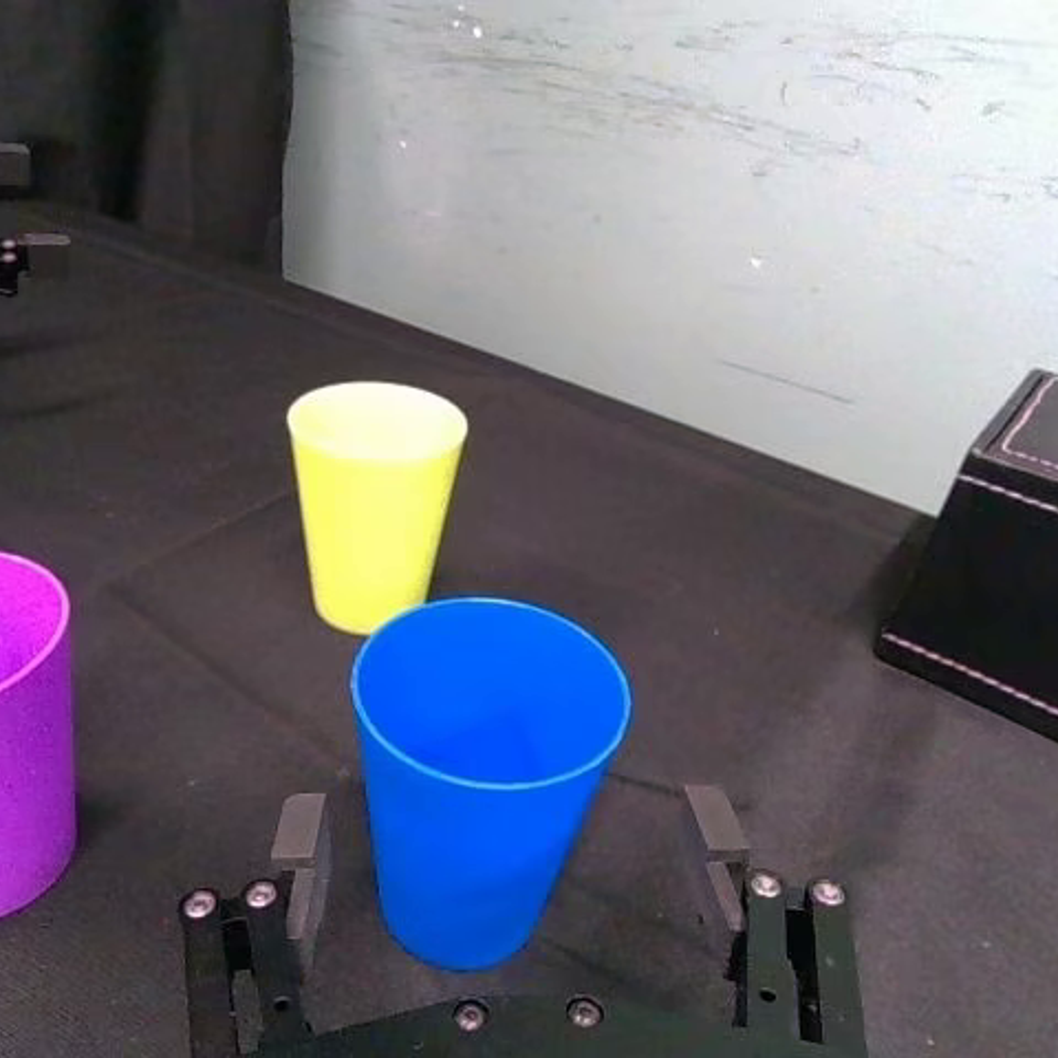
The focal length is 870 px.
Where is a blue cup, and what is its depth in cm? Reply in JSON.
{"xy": [492, 706], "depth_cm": 24.0}
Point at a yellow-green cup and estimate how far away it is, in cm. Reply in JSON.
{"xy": [369, 563], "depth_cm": 31.3}
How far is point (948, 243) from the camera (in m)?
0.627
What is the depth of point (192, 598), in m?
0.346
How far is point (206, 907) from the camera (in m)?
0.152
